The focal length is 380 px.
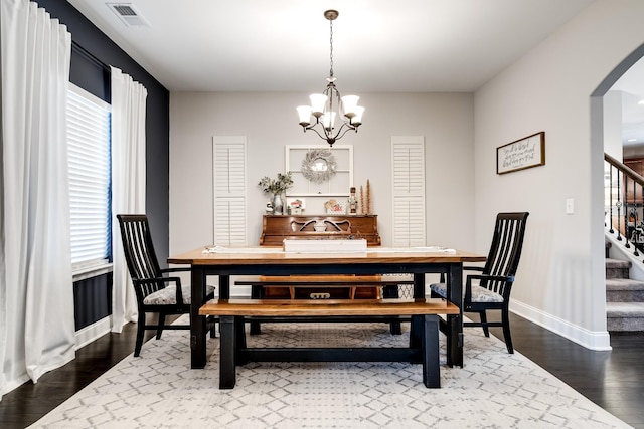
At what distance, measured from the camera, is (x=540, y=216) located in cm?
370

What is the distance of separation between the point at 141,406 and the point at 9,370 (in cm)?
95

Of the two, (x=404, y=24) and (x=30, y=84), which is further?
(x=404, y=24)

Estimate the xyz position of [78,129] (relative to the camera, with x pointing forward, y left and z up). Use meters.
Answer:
(3.24, 2.08, 0.73)

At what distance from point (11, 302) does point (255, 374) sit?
1533mm

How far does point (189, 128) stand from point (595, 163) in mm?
4583

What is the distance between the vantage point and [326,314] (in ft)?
7.35

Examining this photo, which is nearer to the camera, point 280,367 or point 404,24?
point 280,367

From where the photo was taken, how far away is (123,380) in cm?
241

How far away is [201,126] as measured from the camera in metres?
5.15

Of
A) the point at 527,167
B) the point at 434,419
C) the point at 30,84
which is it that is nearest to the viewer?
the point at 434,419

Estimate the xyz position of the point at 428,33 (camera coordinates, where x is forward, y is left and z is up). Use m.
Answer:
(3.47, -0.97, 1.66)

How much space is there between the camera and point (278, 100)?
516 cm

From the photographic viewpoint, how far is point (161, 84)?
16.0 ft

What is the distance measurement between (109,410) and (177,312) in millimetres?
842

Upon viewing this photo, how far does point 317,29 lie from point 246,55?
3.11 feet

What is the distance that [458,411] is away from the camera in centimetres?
199

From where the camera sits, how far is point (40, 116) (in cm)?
256

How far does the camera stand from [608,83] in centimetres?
293

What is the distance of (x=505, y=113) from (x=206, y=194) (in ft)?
12.8

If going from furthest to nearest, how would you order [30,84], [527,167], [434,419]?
[527,167] > [30,84] > [434,419]

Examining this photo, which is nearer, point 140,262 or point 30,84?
point 30,84

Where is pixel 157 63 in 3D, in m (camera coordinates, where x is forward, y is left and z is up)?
(4.18, 1.82, 1.67)
